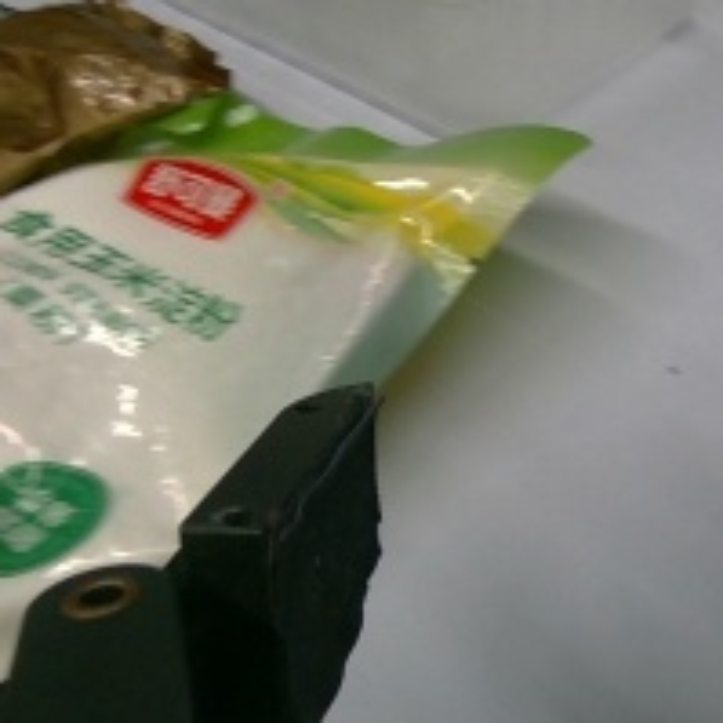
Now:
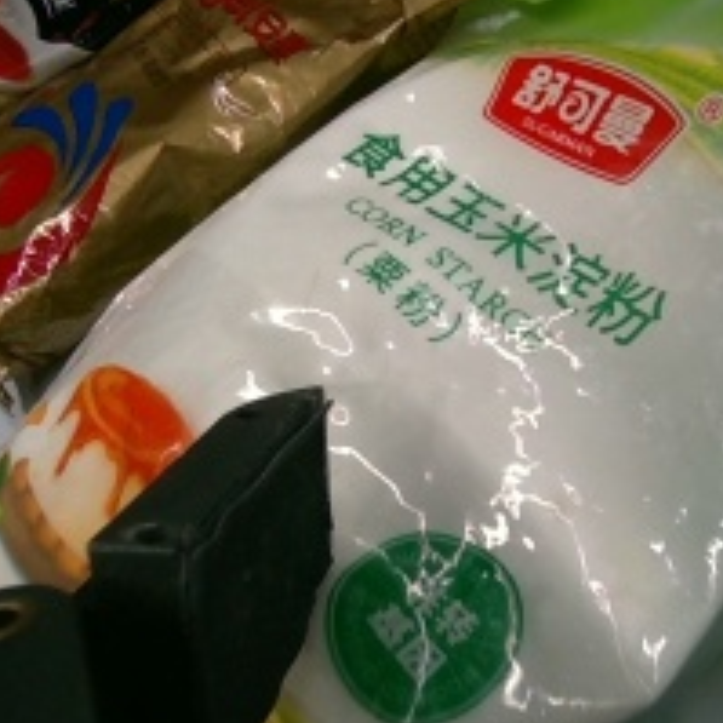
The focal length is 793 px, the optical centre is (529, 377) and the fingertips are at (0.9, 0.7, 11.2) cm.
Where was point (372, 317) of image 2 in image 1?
[10, 327]
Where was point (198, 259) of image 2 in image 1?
out of view
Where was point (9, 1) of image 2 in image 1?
out of view
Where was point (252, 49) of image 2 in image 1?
out of view
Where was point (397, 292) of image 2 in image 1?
[33, 311]
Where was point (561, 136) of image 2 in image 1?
[177, 211]
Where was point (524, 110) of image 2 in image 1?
[152, 195]
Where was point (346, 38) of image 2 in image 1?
[13, 149]
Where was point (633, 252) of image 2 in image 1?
[222, 283]
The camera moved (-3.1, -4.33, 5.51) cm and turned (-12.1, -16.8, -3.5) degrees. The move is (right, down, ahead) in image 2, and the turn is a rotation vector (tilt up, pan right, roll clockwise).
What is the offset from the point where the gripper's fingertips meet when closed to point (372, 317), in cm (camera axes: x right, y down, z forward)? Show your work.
Same point in image 1: (10, 327)
Lens distortion: small
Without the rotation = (10, 327) rotated by (12.1, 16.8, 3.5) degrees = (292, 149)
Shift in y = 149 - 317 = -168 px
Pixels from centre = 149 - 377 = -228 px
Depth = (focal length * move down - pixels from centre * move ahead) / shift = (793 * (-4.33) - (-228) * 5.51) / (-168) = (-3433.69 - (-1256.28)) / (-168) = -2177.41 / (-168) = 13.0 cm
Right of the camera = (x - centre x) * depth / focal length = (372 - 529) * 13.0 / 793 = -2.6 cm
Down from the camera = (y - centre y) * depth / focal length = (317 - 377) * 13.0 / 793 = -1.0 cm
From the fingertips = (right, down, depth) - fingertips = (-2.6, -1.0, 13.0) - (0.9, 0.7, 11.2) = (-3.5, -1.7, 1.8) cm
Between the fingers? no
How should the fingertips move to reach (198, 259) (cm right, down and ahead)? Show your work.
Same point in image 1: out of view, so can't triangulate
Depth by eye: about 13.8 cm
Right of the camera = (x - centre x) * depth / focal length = (198 - 529) * 13.8 / 793 = -5.8 cm
Down from the camera = (y - centre y) * depth / focal length = (259 - 377) * 13.8 / 793 = -2.1 cm
From the fingertips = (right, down, depth) - fingertips = (-5.8, -2.1, 13.8) - (0.9, 0.7, 11.2) = (-6.7, -2.8, 2.6) cm
Between the fingers? no
